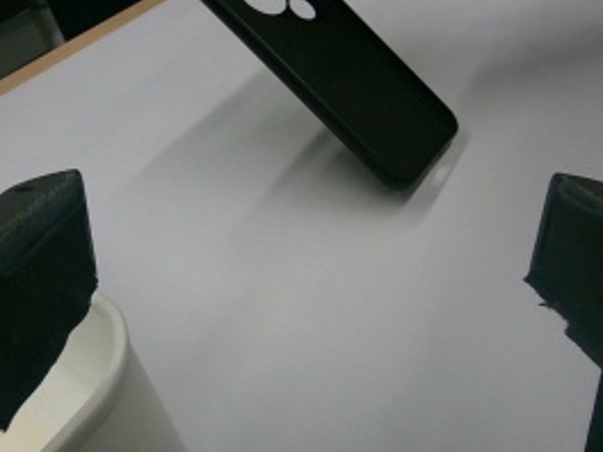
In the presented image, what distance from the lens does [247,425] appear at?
0.187 metres

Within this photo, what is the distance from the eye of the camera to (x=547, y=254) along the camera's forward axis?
92 millimetres

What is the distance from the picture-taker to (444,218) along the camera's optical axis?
0.829ft

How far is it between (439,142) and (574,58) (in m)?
0.149

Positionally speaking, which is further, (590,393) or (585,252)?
(590,393)

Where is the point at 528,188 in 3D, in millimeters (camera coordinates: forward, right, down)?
(260, 117, -20)

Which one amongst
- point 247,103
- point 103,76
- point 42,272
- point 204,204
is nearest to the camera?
point 42,272

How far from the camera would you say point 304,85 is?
0.819 feet

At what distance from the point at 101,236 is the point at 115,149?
0.094 metres

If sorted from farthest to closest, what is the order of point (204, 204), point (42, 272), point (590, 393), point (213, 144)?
point (213, 144) > point (204, 204) > point (590, 393) > point (42, 272)

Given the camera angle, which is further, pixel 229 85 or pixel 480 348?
pixel 229 85

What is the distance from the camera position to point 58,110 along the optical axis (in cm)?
41.3

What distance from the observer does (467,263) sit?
22.9 centimetres

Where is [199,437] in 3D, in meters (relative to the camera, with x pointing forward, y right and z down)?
(0.186, -0.038, 0.079)

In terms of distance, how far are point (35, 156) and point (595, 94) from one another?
385 millimetres

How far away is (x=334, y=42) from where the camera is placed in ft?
0.899

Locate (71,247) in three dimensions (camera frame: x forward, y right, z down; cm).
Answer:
(8.6, -4.1, 0.4)

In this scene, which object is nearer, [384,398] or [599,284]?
[599,284]

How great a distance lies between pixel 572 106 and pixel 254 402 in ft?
0.850

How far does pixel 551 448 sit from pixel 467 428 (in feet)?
0.086

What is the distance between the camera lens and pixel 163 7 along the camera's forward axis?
575mm

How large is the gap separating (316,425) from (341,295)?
0.061 metres

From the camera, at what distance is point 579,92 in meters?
0.318
